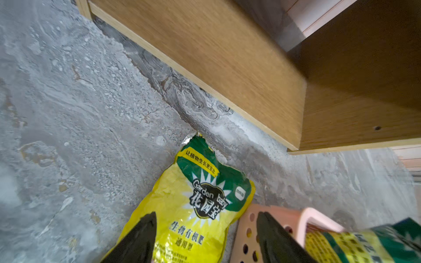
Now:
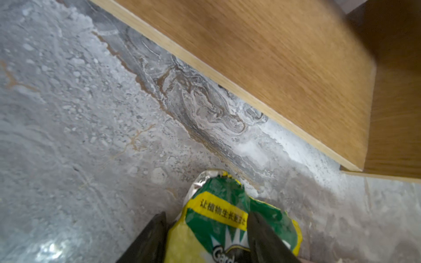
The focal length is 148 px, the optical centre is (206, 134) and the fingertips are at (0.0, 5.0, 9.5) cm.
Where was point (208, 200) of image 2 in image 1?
[190, 151]
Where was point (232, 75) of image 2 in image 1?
[207, 81]
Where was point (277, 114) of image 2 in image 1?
[237, 107]
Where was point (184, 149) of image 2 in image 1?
[177, 126]
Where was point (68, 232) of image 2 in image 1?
[105, 168]
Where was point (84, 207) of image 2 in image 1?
[115, 154]
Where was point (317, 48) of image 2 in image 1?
[263, 68]
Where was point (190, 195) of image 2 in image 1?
[181, 149]
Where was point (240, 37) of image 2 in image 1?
[212, 59]
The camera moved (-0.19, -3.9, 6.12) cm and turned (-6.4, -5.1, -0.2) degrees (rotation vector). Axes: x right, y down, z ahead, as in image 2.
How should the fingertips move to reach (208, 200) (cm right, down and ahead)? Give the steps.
Match in image 1: (190, 151)
Lens distortion: small
Without the rotation = (190, 151) rotated by (6.4, 5.1, 0.2) degrees = (203, 134)
Disparity in y = 134 - 200 = -66 px
Pixels from centre = 134 - 134 = 0 px
Depth = (focal length × move down - pixels from centre × move ahead) / disparity = (148 × (-3.9) - 0 × 6.12) / (-66) = (-577.2 - 0) / (-66) = -577.2 / (-66) = 8.7 cm
Right of the camera ≈ 0.1 cm
Down from the camera ≈ 3.6 cm
From the fingertips = (right, down, depth) - fingertips = (0.1, 3.6, 8.7) - (0.0, 5.0, 9.5) = (0.1, -1.4, -0.8) cm
Between the fingers? maybe
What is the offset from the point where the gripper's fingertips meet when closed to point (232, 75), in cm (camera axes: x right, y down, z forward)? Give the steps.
Match in image 1: (207, 81)
Lens distortion: small, but non-square pixels can throw off triangulation
Estimated depth ≈ 10.7 cm
Right of the camera ≈ 1.9 cm
Down from the camera ≈ -4.0 cm
From the fingertips = (right, down, depth) - fingertips = (1.9, -4.0, 10.7) - (0.0, 5.0, 9.5) = (1.9, -9.0, 1.2) cm
Between the fingers? no
